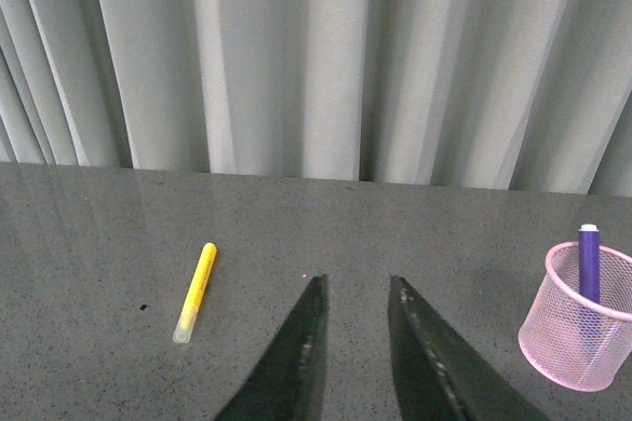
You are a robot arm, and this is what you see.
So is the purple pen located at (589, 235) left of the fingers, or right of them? Confirmed: right.
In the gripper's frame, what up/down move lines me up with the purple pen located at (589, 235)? The gripper should go 14.0cm down.
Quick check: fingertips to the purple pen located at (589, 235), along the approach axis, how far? About 22.6cm, forward only.
